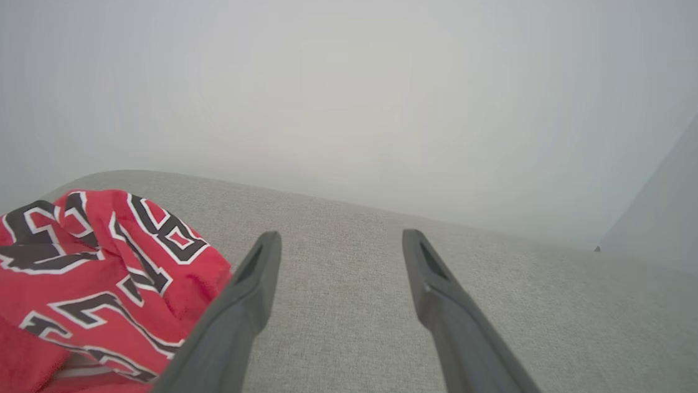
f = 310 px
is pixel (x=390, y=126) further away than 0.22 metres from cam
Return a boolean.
True

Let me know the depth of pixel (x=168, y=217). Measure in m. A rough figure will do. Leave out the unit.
0.19

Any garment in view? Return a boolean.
True

